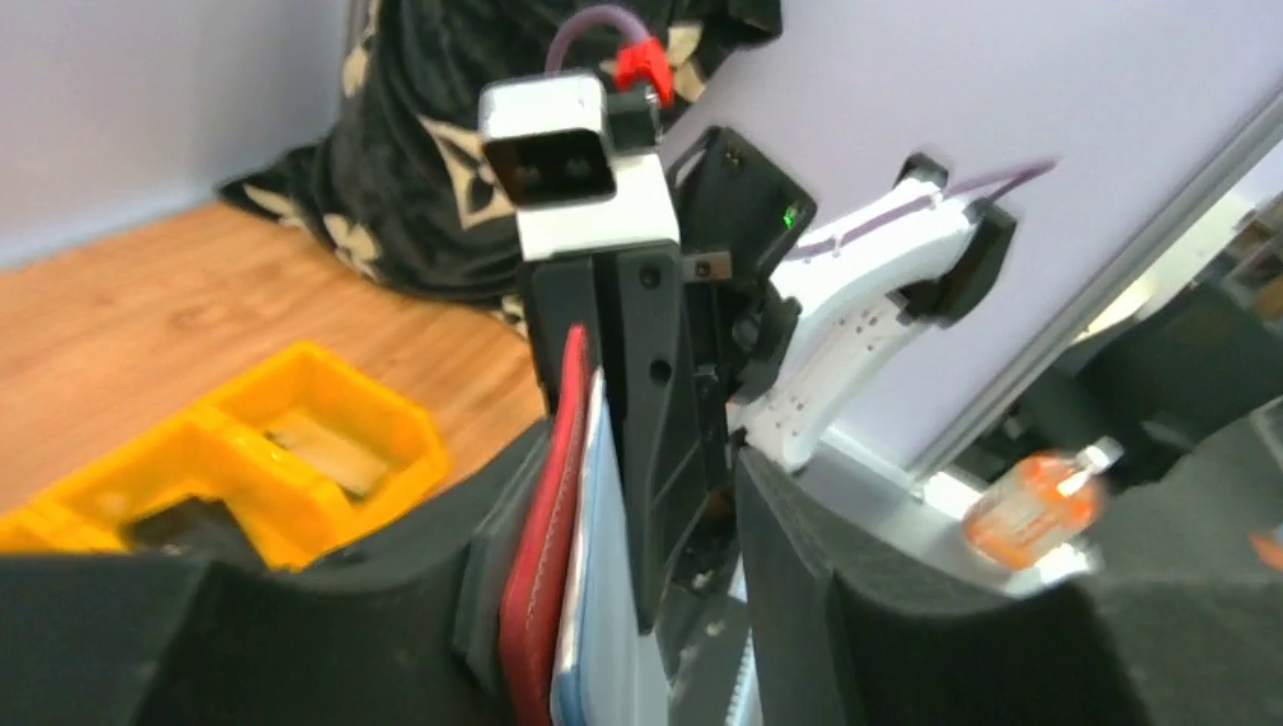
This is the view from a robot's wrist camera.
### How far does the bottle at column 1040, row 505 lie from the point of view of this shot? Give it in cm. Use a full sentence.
The bottle at column 1040, row 505 has a depth from the camera of 82.1 cm.

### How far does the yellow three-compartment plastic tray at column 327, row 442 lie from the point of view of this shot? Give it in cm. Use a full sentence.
The yellow three-compartment plastic tray at column 327, row 442 has a depth from the camera of 63.2 cm.

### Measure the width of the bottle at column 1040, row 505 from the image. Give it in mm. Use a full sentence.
Side to side, the width of the bottle at column 1040, row 505 is about 109 mm.

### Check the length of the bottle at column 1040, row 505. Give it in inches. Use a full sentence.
The maximum extent of the bottle at column 1040, row 505 is roughly 8.8 in.

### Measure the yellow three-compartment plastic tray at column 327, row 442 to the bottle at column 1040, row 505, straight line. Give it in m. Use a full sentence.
The segment joining the yellow three-compartment plastic tray at column 327, row 442 and the bottle at column 1040, row 505 has a length of 0.835 m.

